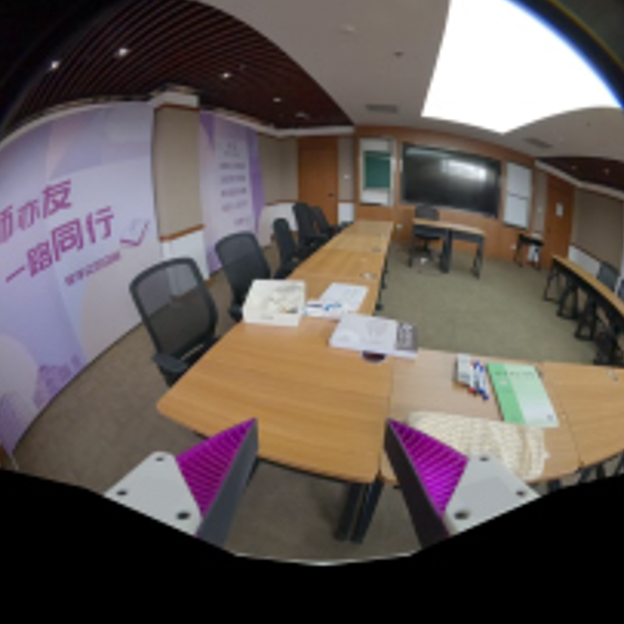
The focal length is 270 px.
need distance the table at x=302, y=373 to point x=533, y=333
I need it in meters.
2.87

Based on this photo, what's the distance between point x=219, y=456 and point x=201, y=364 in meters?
0.77

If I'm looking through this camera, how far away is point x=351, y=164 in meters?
5.31

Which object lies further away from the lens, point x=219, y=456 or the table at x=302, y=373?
table at x=302, y=373

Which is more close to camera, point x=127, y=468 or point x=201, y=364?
point x=201, y=364

